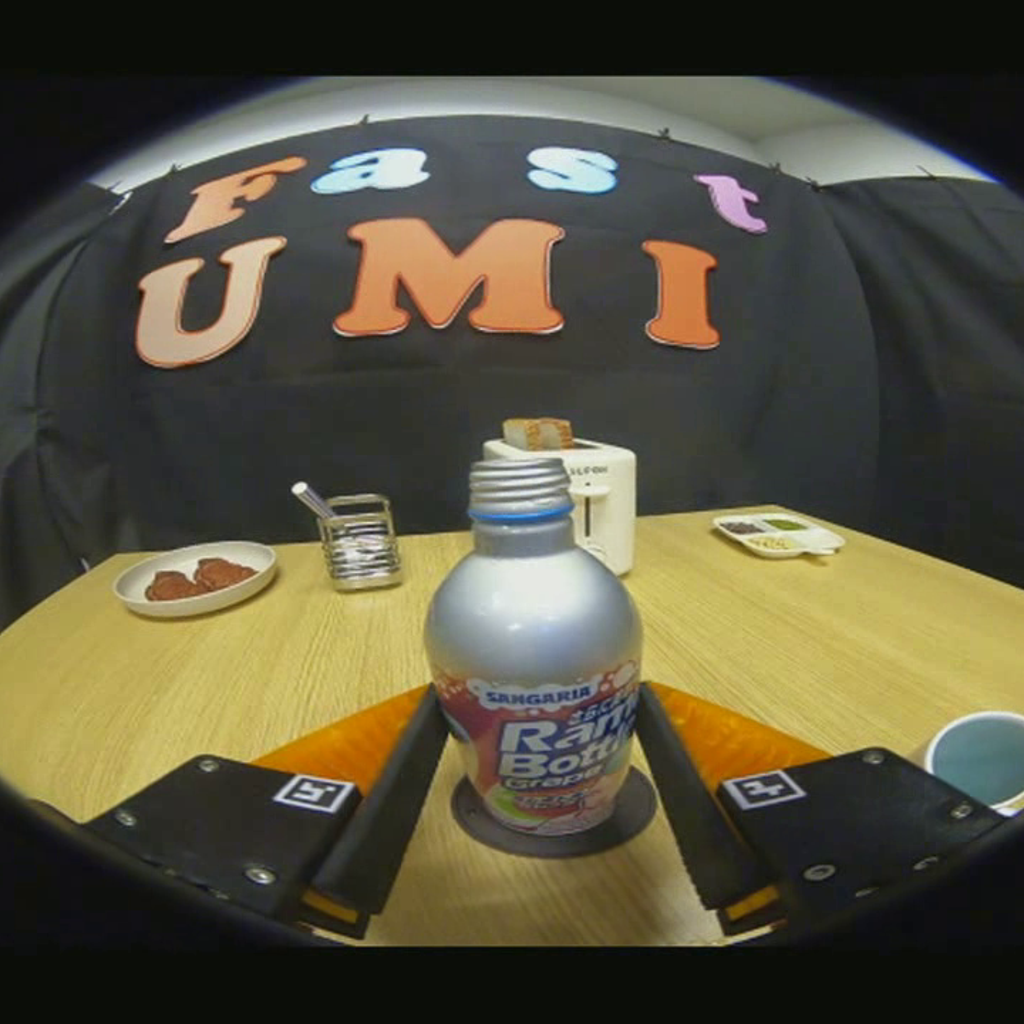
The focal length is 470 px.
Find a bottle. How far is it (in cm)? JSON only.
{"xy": [531, 616], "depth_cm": 10.7}
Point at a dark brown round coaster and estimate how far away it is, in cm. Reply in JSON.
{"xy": [536, 844], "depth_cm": 15.0}
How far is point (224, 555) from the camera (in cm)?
50.6
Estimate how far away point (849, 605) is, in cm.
36.2
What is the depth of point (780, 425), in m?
0.729
